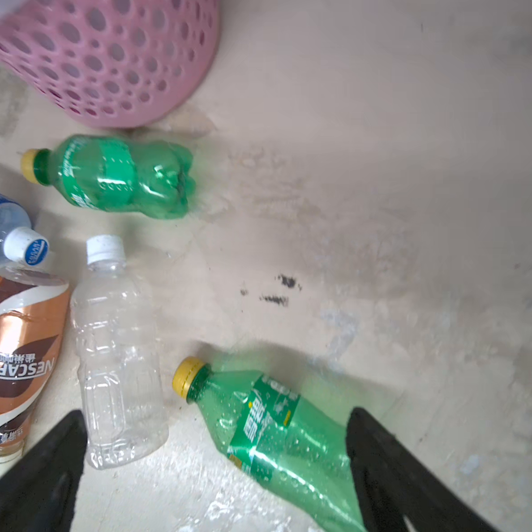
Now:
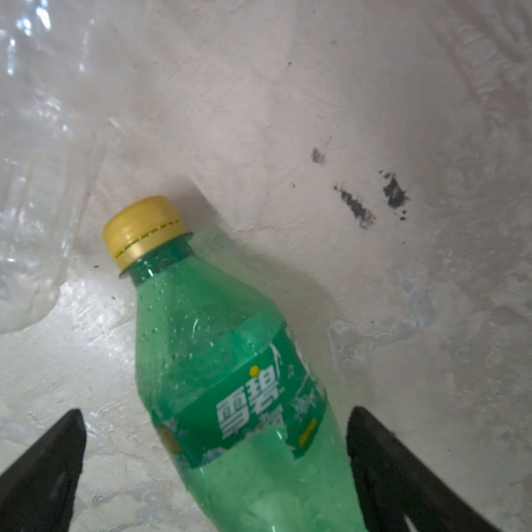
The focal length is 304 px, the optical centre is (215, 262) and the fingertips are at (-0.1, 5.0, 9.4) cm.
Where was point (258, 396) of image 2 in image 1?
[256, 414]
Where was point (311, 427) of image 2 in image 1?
[288, 415]
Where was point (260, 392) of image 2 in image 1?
[256, 412]
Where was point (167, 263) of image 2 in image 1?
[202, 384]
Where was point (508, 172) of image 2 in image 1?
[332, 235]
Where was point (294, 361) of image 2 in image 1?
[269, 390]
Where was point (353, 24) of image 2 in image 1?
[225, 237]
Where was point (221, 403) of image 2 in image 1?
[244, 426]
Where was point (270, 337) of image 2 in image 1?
[252, 385]
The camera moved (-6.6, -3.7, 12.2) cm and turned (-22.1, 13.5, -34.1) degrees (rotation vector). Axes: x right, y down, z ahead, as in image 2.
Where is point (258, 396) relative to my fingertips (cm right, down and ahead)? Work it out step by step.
Match in image 1: (256, 414)
Lens distortion: small
Corrected for the turn = (256, 414) rotated by (22.1, -13.5, 34.1) degrees = (134, 270)
Disparity in y = 270 - 396 = -126 px
Pixels from centre = 270 - 262 = 8 px
Depth = (focal length · move down - pixels from centre · move ahead) / disparity = (304 · (-3.7) - 8 · 12.2) / (-126) = (-1124.8 - 97.6) / (-126) = -1222.4 / (-126) = 9.7 cm
Right of the camera ≈ 1.4 cm
Down from the camera ≈ 4.0 cm
From the fingertips = (right, down, depth) - fingertips = (1.4, 4.0, 9.7) - (-0.1, 5.0, 9.4) = (1.5, -1.0, 0.3) cm
Between the fingers? maybe
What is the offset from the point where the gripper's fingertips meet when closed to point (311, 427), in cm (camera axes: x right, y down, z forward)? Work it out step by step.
Match in image 1: (288, 415)
Lens distortion: small
Corrected for the turn = (288, 415) rotated by (22.1, -13.5, 34.1) degrees = (159, 285)
Disparity in x = 159 - 311 = -152 px
Pixels from centre = 159 - 215 = -56 px
Depth = (focal length · move right - pixels from centre · move ahead) / disparity = (304 · (-6.6) - (-56) · 12.2) / (-152) = (-2006.4 - (-683.2)) / (-152) = -1323.2 / (-152) = 8.7 cm
Right of the camera ≈ 2.8 cm
Down from the camera ≈ 4.5 cm
From the fingertips = (right, down, depth) - fingertips = (2.8, 4.5, 8.7) - (-0.1, 5.0, 9.4) = (2.9, -0.5, -0.7) cm
Between the fingers? maybe
